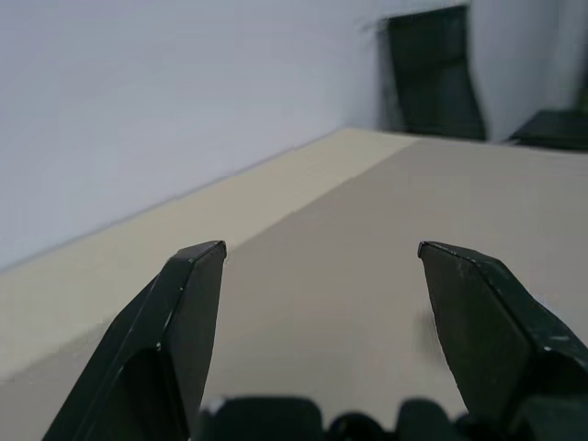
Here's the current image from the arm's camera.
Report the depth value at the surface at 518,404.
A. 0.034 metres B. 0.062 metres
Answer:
B. 0.062 metres
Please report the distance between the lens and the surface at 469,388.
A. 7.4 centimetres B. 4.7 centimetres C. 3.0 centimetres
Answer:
A. 7.4 centimetres
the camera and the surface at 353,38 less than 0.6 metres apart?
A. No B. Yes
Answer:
A. No
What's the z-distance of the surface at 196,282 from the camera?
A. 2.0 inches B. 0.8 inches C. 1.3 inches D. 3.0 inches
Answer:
D. 3.0 inches
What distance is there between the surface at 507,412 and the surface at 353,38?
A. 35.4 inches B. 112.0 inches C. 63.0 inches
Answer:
A. 35.4 inches
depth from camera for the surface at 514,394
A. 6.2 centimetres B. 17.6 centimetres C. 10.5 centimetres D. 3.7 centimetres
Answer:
A. 6.2 centimetres
